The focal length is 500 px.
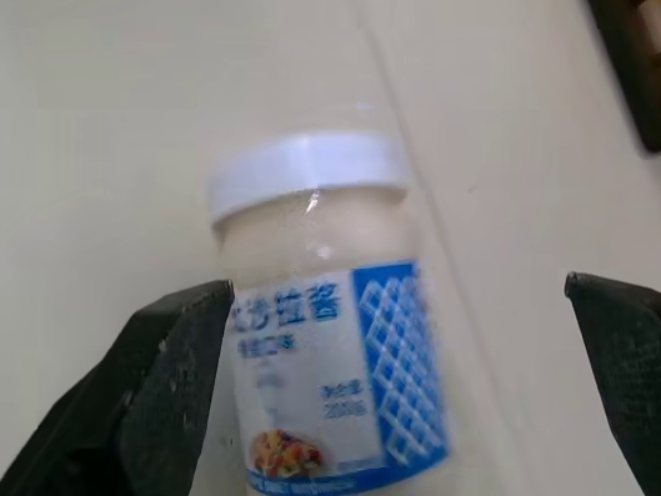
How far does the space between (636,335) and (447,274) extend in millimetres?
138

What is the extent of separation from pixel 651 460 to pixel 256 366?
8.4 centimetres

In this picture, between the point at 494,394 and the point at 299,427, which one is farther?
the point at 494,394

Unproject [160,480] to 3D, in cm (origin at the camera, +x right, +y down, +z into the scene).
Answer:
(-2.3, 3.2, 6.8)

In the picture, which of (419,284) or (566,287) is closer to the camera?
(566,287)

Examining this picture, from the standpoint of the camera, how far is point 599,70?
31.1 centimetres

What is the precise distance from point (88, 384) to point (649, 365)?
0.080 metres

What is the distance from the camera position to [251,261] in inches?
4.90

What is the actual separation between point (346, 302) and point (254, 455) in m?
0.044

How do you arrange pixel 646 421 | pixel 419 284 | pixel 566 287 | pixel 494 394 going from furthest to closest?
pixel 494 394 > pixel 419 284 > pixel 566 287 > pixel 646 421

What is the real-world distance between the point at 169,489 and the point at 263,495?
0.055 meters

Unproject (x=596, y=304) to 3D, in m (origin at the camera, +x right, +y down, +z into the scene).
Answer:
(0.049, 0.010, 0.088)

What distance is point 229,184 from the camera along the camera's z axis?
0.415 ft

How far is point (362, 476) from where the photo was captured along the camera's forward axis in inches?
4.47

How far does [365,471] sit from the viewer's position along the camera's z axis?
11.4 cm

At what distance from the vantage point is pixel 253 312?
12.3 cm

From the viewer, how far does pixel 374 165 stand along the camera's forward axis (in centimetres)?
12.9

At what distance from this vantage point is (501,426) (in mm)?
203

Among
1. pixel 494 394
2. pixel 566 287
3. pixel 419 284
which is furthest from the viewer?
pixel 494 394

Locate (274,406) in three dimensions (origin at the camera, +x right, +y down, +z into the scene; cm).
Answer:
(-1.3, 3.8, 11.9)

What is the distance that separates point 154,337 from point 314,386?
54 mm

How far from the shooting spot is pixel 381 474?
114mm

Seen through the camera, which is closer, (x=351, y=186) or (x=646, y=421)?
(x=646, y=421)
